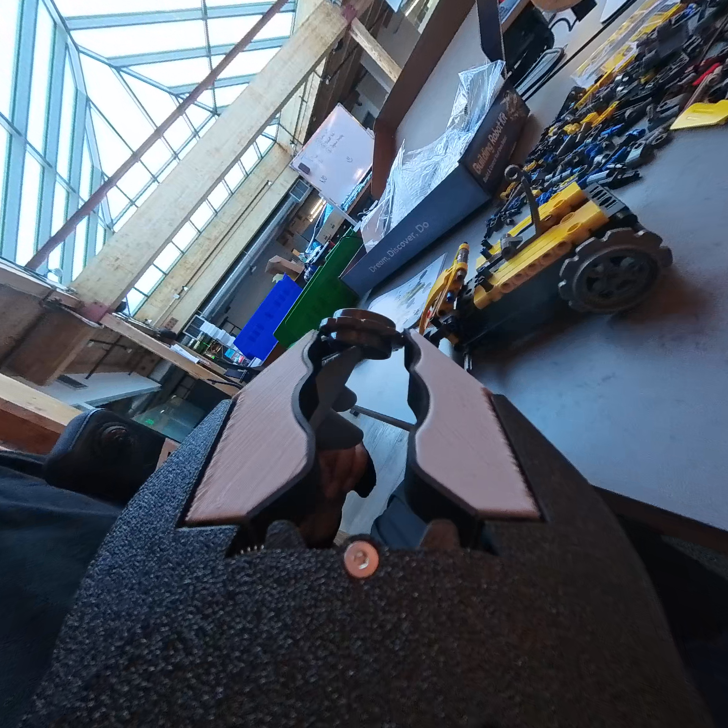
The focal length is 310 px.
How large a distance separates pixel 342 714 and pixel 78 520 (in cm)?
26.8

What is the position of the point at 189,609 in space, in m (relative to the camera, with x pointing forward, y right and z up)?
(0.045, -0.026, -0.037)

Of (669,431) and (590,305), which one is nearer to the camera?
(669,431)

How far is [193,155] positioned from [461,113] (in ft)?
19.74

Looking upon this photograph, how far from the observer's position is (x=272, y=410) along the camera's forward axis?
3.48 inches

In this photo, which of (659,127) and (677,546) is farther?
(659,127)

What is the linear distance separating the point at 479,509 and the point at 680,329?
12.7 centimetres

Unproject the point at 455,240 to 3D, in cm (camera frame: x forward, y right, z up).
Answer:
(39.6, 11.9, 16.1)

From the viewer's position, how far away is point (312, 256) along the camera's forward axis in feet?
3.55

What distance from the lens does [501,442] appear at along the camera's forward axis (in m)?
0.08

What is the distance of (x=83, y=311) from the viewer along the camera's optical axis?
415.1 cm

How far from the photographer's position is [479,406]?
0.09 m

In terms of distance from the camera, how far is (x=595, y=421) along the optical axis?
0.13 meters

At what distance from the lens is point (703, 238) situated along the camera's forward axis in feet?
0.45

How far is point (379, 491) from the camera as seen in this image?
1.38 metres

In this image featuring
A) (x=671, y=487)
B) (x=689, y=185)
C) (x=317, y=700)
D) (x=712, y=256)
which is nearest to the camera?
(x=317, y=700)

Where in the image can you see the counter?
(590, 413)

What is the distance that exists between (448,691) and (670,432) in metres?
0.12
